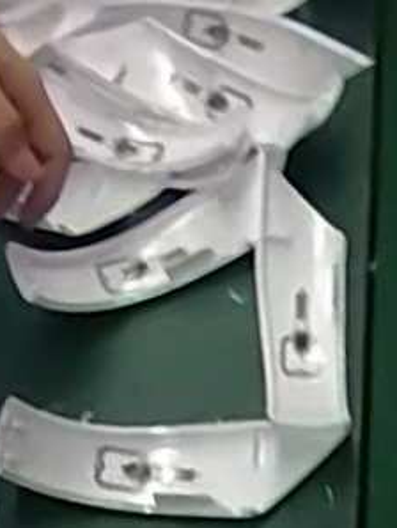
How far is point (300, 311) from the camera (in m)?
0.586
